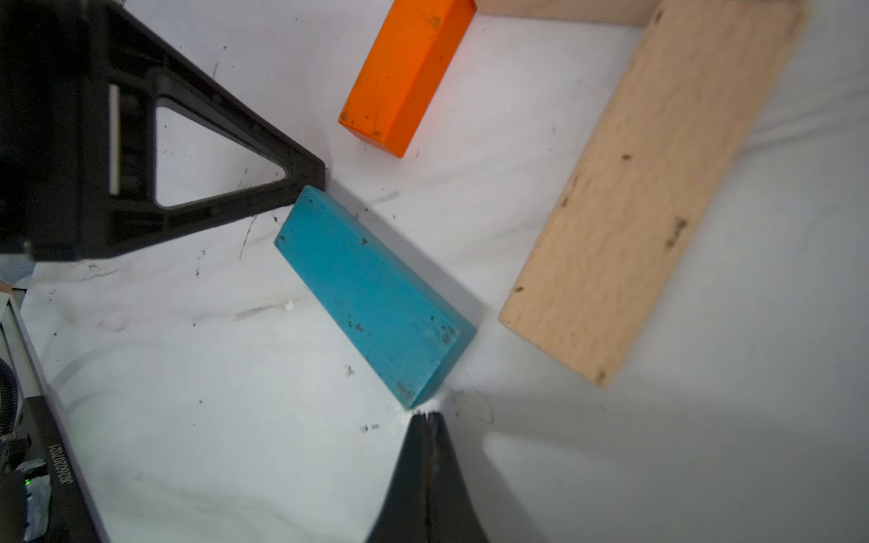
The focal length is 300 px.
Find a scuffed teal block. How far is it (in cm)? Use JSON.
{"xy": [412, 336], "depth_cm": 9.2}
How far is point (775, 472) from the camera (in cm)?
6.5
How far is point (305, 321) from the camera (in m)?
0.134
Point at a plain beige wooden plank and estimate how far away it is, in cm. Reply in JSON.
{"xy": [713, 51], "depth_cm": 7.0}
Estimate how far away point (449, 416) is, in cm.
10.0
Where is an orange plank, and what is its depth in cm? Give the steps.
Position in the image: (423, 27)
Edges: (372, 47), (439, 81)
Span in pixels = √((439 - 372)² + (81 - 47)²) = 75 px
Real span ≈ 3.0 cm
Depth = focal length · real span / span in pixels = 300 · 3.0 / 75 = 12.0 cm
